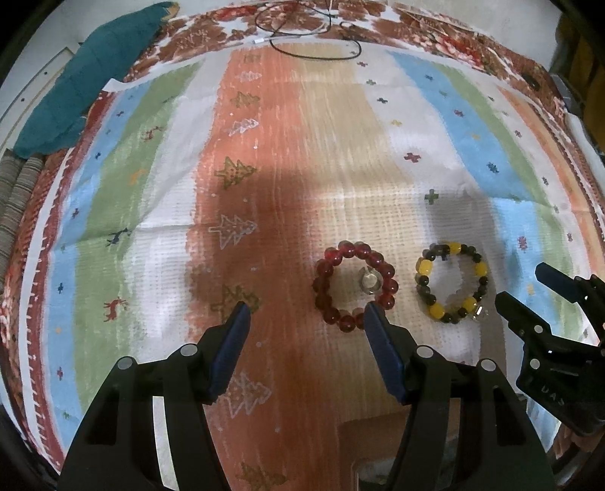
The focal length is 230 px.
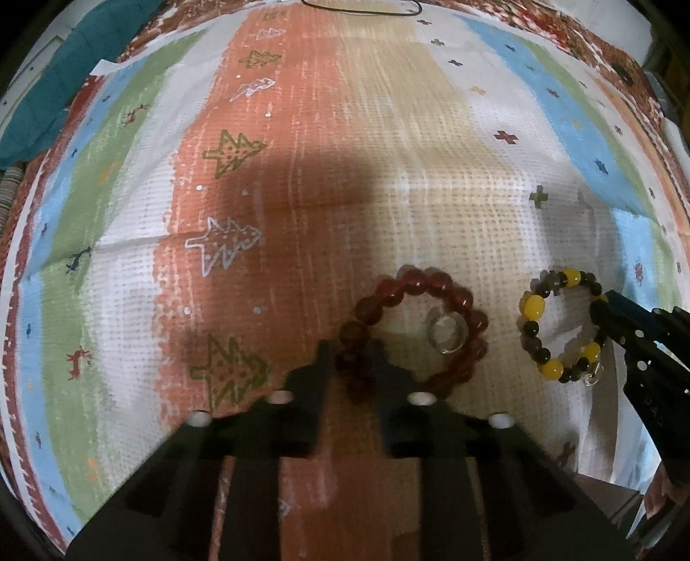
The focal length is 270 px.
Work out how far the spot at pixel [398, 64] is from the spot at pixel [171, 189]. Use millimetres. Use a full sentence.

The distance separating the spot at pixel [398, 64] and the spot at pixel [171, 189] is roughly 213mm.

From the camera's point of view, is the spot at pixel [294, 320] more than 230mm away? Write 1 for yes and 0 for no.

0

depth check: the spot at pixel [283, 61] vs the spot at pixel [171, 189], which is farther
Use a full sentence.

When the spot at pixel [283, 61] and the spot at pixel [171, 189] are compared by camera distance, the farther is the spot at pixel [283, 61].

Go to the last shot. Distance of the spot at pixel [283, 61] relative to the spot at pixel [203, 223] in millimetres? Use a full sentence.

From the spot at pixel [203, 223] to the spot at pixel [283, 61] it is 176mm.

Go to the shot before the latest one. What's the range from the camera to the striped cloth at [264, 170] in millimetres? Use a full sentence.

From the lens, the striped cloth at [264, 170] is about 223mm away.

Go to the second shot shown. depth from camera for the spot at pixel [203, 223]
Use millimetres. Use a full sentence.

The z-distance from the camera to the spot at pixel [203, 223] is 130mm.

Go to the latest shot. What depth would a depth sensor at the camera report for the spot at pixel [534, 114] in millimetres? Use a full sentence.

The range from the camera to the spot at pixel [534, 114] is 168mm.

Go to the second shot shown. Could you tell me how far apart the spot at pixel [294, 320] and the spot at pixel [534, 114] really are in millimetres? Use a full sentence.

The spot at pixel [294, 320] and the spot at pixel [534, 114] are 276mm apart.

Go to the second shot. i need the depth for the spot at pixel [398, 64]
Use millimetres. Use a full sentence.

The z-distance from the camera to the spot at pixel [398, 64] is 174mm.

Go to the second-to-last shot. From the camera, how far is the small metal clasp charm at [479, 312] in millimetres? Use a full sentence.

In camera coordinates, the small metal clasp charm at [479, 312] has a depth of 174mm.

